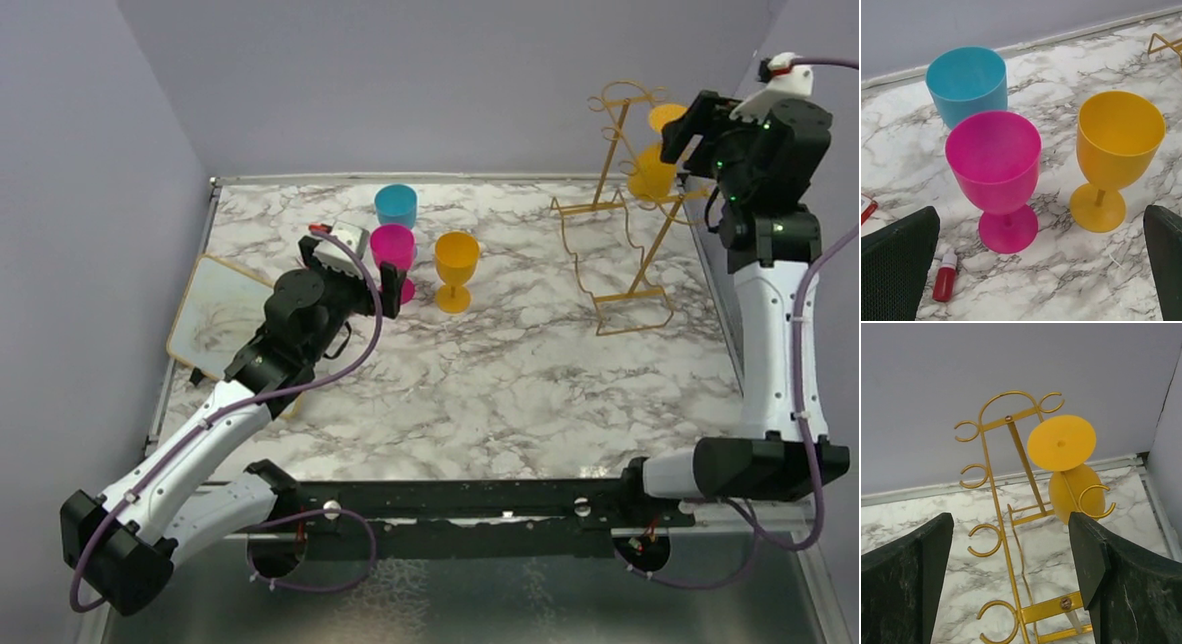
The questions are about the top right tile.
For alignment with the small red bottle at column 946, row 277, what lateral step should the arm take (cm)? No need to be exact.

left: 12 centimetres

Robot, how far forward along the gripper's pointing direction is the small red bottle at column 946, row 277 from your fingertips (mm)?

78 millimetres

